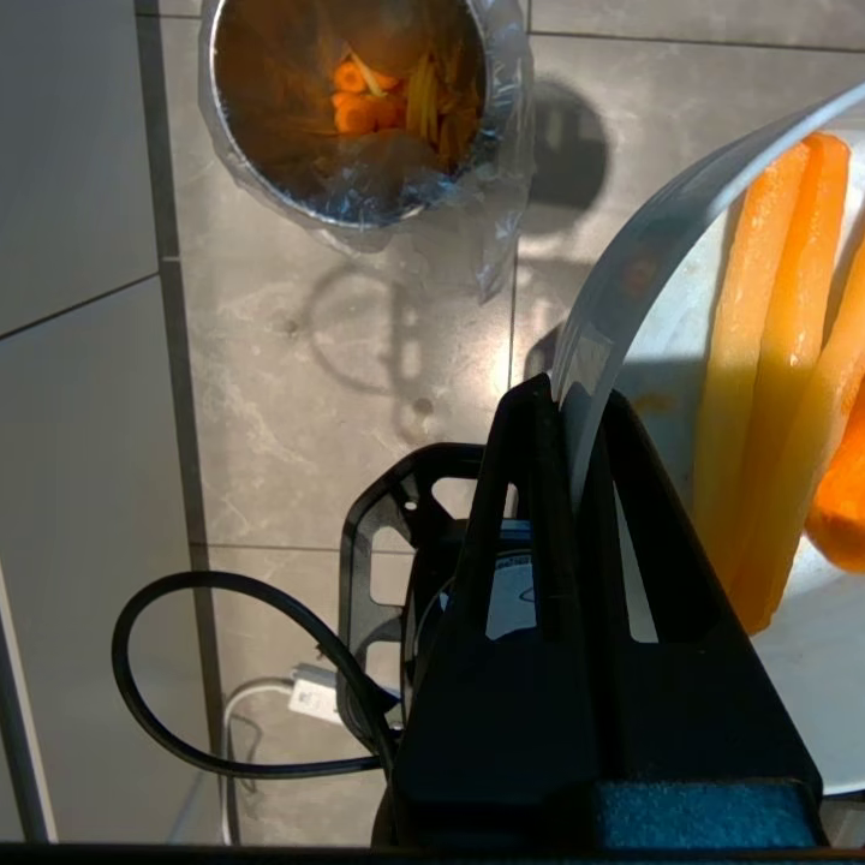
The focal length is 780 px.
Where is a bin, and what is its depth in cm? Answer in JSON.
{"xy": [356, 182], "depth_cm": 56.8}
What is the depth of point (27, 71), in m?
0.520
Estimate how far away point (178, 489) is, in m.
0.841
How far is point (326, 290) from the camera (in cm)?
86.3
